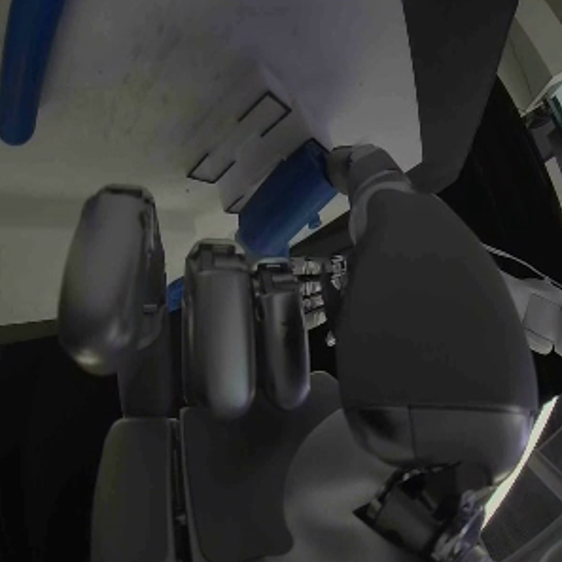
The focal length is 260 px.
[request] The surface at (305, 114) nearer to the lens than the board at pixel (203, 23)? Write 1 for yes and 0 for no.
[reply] 0
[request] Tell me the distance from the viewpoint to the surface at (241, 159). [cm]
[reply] 12.1 centimeters.
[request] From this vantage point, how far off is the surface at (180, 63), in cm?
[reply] 7.2 centimeters.
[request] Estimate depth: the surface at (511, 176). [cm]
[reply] 89.3 centimeters.
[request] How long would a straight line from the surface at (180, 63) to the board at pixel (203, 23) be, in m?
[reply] 0.015 meters.
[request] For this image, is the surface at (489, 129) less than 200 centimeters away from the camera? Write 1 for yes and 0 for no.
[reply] 1
